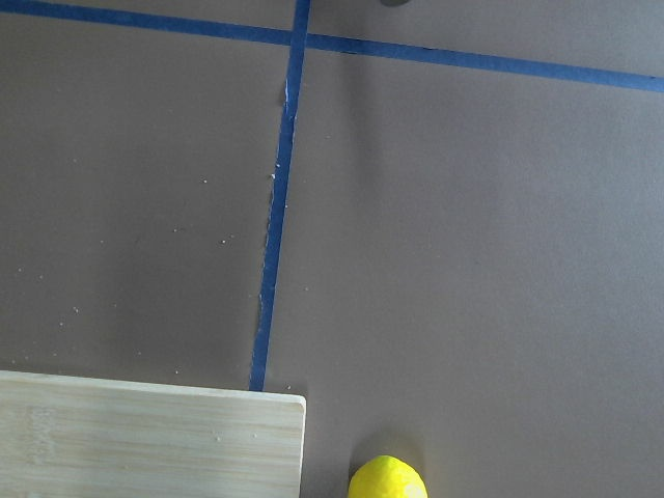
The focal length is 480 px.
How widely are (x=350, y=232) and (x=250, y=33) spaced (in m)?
0.155

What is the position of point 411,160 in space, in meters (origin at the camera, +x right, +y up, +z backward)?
(0.055, 0.061, -0.336)

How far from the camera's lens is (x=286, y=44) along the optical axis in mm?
334

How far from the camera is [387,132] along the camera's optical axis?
33.5 cm

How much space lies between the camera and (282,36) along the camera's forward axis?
1.096 ft

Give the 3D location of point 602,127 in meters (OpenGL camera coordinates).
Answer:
(0.190, 0.085, -0.338)

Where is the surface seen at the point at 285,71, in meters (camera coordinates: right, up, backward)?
(-0.033, 0.123, -0.334)

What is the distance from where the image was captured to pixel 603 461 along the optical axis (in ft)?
1.113

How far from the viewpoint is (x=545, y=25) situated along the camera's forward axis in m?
0.337

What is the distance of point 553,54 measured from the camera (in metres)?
0.337

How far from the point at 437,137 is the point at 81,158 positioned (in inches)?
9.76

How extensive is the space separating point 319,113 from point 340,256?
101mm

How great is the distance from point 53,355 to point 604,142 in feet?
1.356

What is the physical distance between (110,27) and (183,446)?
292mm

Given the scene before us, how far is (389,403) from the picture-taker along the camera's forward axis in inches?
13.25

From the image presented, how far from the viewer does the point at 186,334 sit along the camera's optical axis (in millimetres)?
334

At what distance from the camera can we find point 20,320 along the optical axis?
332 mm

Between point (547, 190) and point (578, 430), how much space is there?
17.1cm
